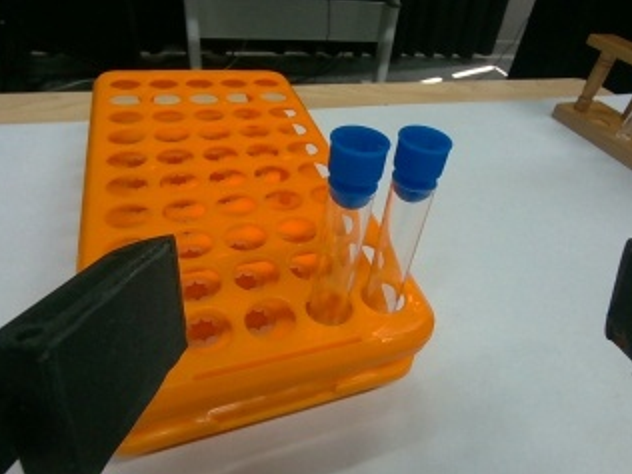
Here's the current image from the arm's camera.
Seen from the camera, which is farther off, the orange rack at [233, 225] or the point at [423, 239]?
Answer:
The point at [423, 239]
between the point at [391, 439] and the point at [209, 395] which is further from camera
Answer:
The point at [391, 439]
How far into the scene is the point at [51, 263], counting from the camera?
Answer:
About 0.233m
Give an estimate of the distance between the orange rack at [233, 225] and the point at [179, 53].
Answer:
About 2.101m
From the camera's point of view, is the point at [179, 53] or the point at [451, 221] farther away?
Answer:
The point at [179, 53]
depth from camera for the point at [173, 97]
Answer:
About 0.283m
